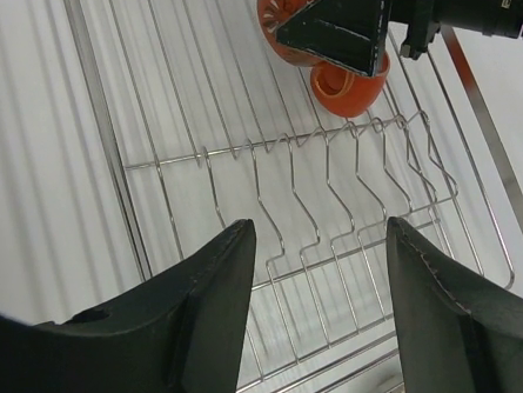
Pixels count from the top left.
The sideways correction needed to align the end effector with the rack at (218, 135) is 86 mm to the left.
Measured from the camera, the rack is 389 mm away.
